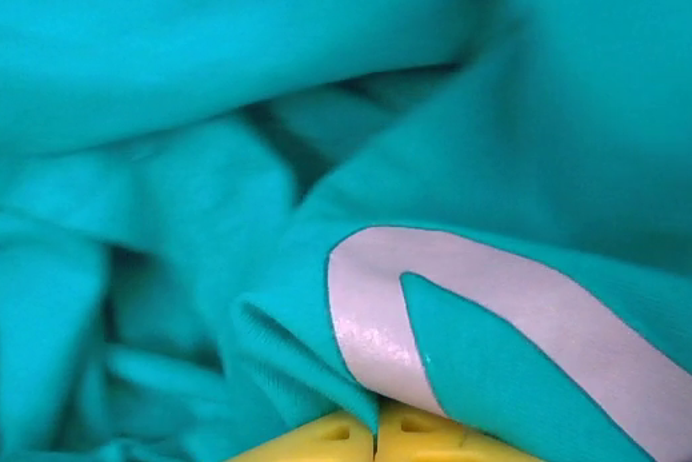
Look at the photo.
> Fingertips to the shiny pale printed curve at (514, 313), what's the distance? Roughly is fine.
4 cm.
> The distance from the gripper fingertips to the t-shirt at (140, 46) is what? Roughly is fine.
9 cm.
